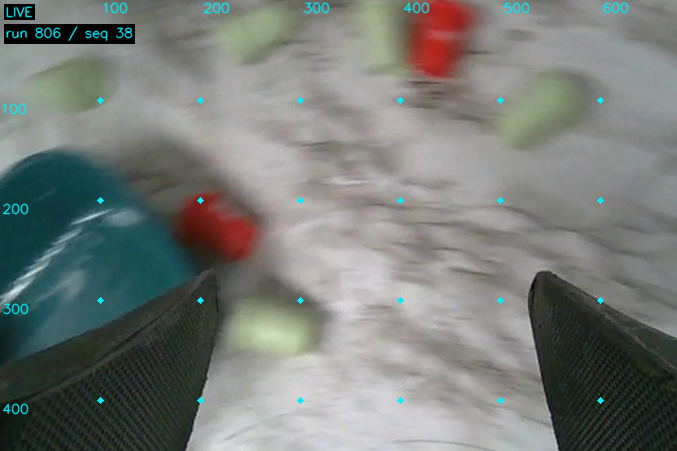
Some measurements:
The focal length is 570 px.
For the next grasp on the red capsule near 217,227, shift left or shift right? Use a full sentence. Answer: To grasp the red capsule near 217,227, the jaws have to slide left.
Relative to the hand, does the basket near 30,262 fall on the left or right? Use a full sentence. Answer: Compared with the jaws, the basket near 30,262 is off to the left.
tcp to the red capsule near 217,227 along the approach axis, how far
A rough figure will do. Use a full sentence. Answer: Counting only the direction the gripper points, the red capsule near 217,227 is ahead of the jaw tips by 5 inches.
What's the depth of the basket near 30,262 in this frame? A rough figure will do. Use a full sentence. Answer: The camera's distance to the basket near 30,262 comes out to 15 inches.
